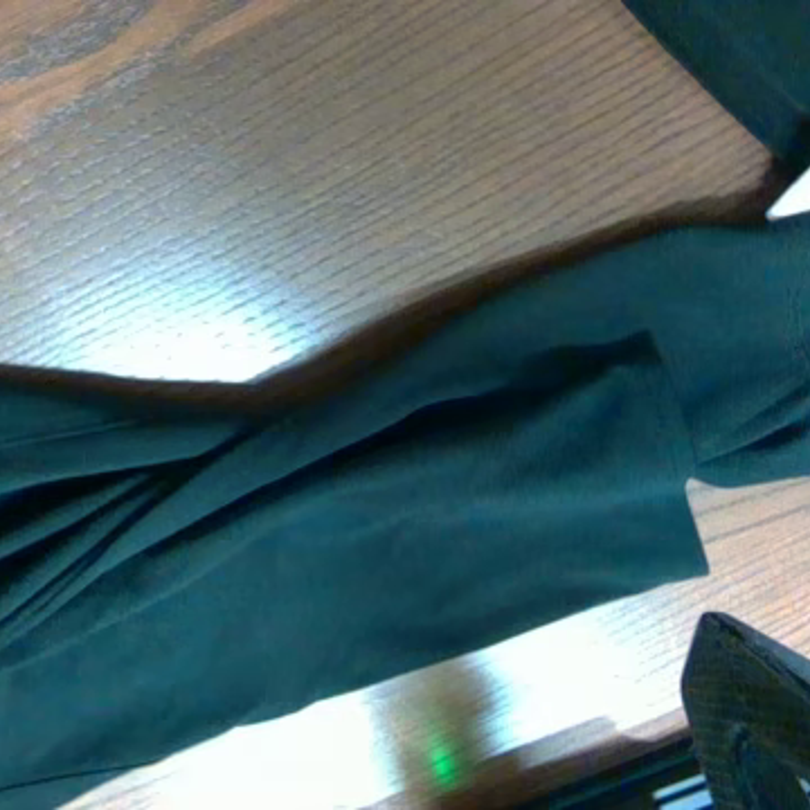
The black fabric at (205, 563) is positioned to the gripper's left.
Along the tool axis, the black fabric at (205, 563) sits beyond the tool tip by 6.0 inches.
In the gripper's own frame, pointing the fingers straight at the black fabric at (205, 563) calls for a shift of 1.8 inches left and 3.9 inches down.
